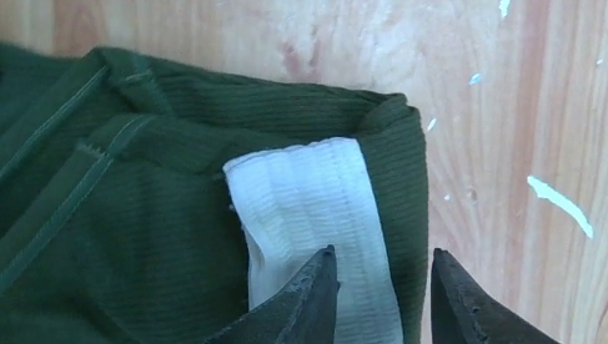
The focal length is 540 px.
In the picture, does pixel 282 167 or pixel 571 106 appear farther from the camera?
pixel 571 106

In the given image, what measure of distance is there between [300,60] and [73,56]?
0.210ft

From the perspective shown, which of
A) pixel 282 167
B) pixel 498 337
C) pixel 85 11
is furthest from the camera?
pixel 85 11

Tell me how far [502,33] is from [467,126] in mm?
33

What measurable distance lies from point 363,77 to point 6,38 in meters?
0.101

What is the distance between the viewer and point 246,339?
8.7cm

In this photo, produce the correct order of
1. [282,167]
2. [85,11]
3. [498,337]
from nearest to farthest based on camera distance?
[498,337] → [282,167] → [85,11]

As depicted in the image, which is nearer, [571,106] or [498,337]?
[498,337]

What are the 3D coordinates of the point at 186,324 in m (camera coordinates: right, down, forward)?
(-0.033, 0.044, 0.159)

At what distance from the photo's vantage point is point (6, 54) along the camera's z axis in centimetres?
16.0

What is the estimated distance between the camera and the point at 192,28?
0.551ft

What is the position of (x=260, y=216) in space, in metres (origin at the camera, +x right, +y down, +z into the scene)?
(-0.011, 0.012, 0.145)

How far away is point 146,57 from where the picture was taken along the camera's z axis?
16.2 cm

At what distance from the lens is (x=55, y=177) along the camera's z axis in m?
0.155

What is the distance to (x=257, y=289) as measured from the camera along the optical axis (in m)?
0.151

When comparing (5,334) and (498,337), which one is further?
(5,334)

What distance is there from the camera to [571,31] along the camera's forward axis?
6.93 inches

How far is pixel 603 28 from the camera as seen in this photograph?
177 millimetres

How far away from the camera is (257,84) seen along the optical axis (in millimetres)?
161

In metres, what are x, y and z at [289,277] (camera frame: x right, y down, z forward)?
(-0.004, 0.029, 0.147)

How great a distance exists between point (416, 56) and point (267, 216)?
73 millimetres

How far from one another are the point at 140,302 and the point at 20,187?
1.75 inches

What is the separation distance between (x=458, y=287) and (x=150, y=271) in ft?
0.291
